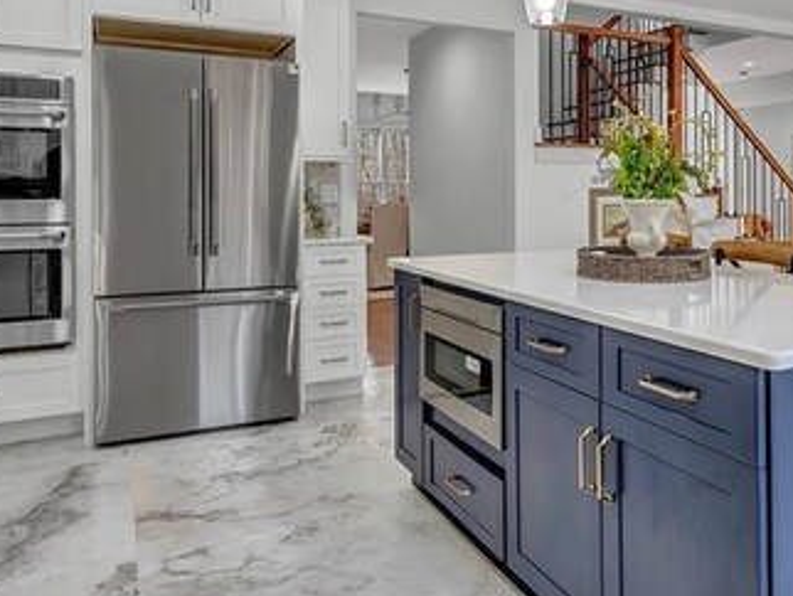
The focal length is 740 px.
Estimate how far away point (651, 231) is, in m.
2.32
